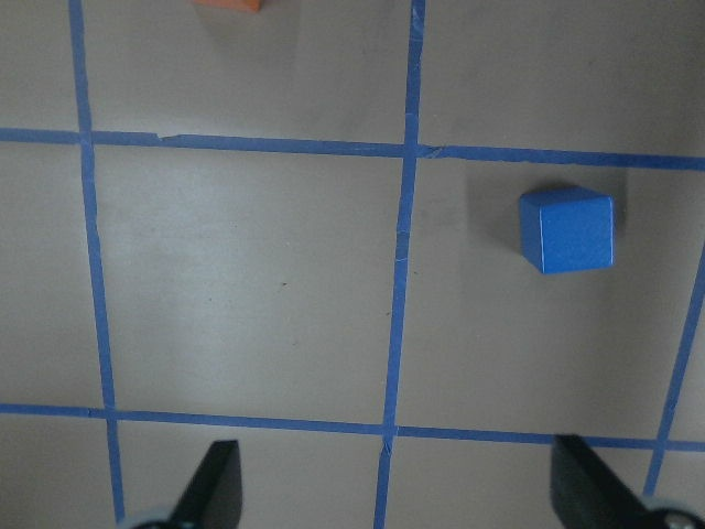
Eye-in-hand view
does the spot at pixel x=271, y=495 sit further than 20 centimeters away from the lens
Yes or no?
Yes.
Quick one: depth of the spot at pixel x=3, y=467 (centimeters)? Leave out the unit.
47.2
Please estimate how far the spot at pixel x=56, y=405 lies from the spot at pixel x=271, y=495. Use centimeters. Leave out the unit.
20.7
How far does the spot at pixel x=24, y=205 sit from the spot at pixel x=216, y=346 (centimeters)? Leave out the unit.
18.7
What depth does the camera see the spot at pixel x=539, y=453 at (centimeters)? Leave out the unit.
45.0
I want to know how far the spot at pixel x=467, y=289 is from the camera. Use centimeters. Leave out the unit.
41.1
